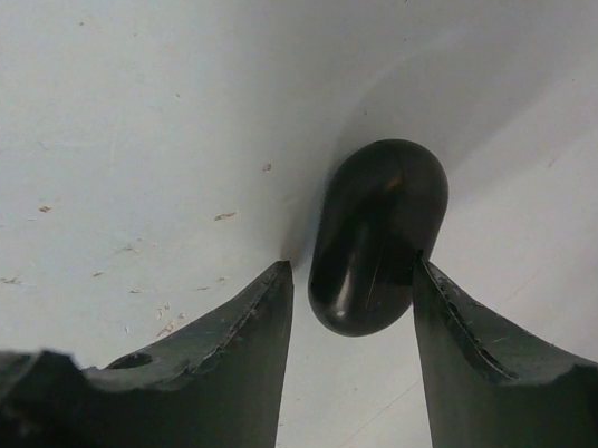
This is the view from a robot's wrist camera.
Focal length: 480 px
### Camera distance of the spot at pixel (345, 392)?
The camera is 8.2 inches from the spot at pixel (345, 392).

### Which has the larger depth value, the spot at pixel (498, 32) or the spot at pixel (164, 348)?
The spot at pixel (498, 32) is the more distant one.

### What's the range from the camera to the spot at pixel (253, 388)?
It's 3.5 inches away.

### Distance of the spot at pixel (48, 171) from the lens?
4.2 inches.

